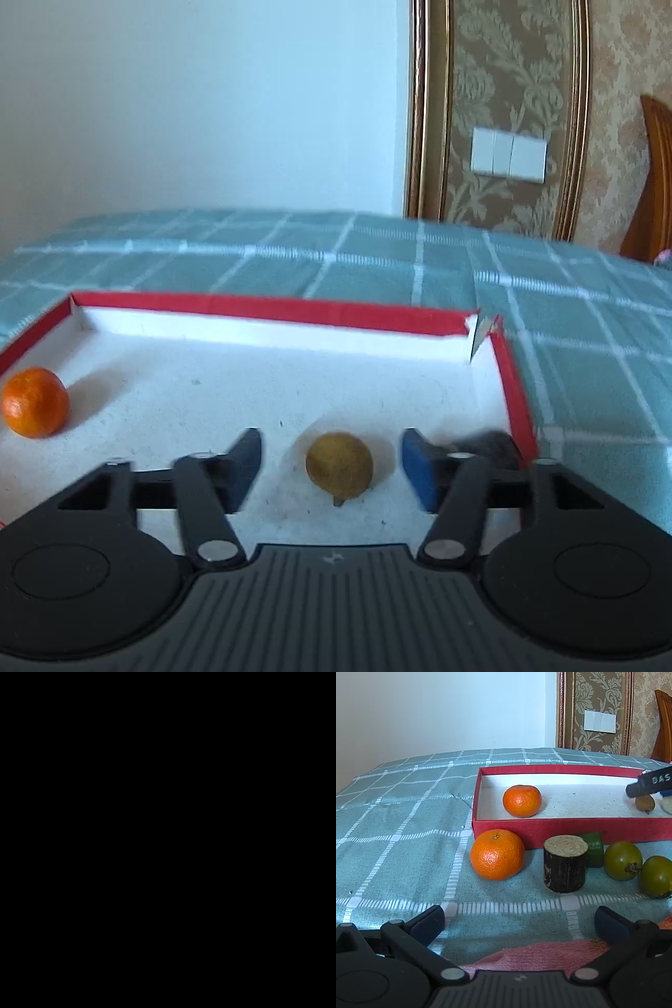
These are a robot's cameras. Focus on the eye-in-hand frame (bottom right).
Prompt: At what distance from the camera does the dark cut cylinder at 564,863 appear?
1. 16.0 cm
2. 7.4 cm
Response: 1.

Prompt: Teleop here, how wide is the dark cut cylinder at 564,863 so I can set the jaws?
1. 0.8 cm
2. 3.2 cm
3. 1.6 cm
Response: 2.

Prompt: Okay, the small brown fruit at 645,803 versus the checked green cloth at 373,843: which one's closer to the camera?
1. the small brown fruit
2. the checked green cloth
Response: 2.

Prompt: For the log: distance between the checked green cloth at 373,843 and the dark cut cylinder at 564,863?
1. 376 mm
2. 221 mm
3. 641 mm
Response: 2.

